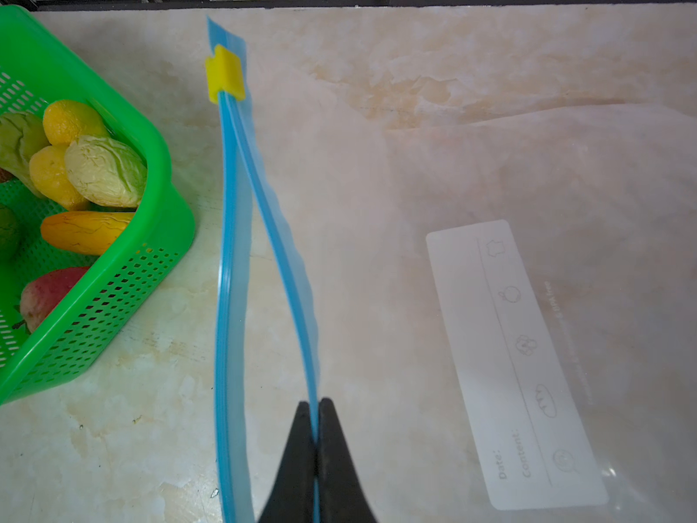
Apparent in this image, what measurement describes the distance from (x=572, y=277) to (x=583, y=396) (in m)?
0.08

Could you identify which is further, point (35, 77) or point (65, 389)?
point (35, 77)

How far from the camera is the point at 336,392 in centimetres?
23.2

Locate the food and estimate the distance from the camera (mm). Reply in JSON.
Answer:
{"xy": [53, 173], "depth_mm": 259}

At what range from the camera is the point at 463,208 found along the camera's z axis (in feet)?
0.84

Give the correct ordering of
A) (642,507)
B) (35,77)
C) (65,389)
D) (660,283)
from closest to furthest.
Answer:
(642,507)
(660,283)
(65,389)
(35,77)

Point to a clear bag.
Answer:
[498, 181]

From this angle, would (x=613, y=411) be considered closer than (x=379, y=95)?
Yes

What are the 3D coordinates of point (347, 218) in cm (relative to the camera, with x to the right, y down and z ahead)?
(-0.3, -3.7, 26.6)

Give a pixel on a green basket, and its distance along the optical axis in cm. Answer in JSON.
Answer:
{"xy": [160, 181], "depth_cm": 19.0}

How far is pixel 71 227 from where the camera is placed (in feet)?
0.80

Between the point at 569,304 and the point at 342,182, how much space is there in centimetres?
19.6

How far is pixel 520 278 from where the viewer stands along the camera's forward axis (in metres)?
0.24

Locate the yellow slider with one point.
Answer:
(225, 75)

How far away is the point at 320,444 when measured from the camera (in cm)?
7.5

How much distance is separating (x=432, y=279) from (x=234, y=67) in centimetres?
20.5

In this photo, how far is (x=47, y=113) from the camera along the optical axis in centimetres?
27.5

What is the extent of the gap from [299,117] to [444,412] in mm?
280

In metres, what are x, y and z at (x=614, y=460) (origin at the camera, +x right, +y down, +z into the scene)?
(0.163, 0.115, 0.208)

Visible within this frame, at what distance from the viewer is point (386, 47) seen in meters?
0.31

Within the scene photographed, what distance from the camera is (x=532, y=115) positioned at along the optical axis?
0.27 meters
